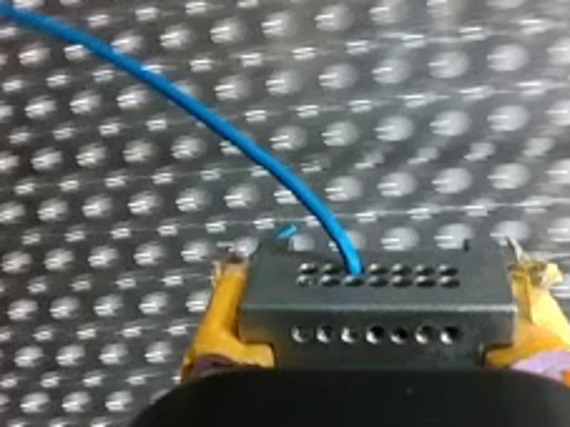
Euclidean the grey connector located at (x=375, y=297)–pixel (x=465, y=410) (cm) = 4
the grey connector located at (x=375, y=297) depth value (cm) = 12
pixel (x=227, y=74) depth from viewpoint (cm) = 28
camera range to pixel (x=465, y=410) (cm) = 8
nearest pick (pixel (x=116, y=164), pixel (x=563, y=405)) = pixel (x=563, y=405)
pixel (x=131, y=305) range from camera (cm) = 31
pixel (x=174, y=56) depth (cm) = 29
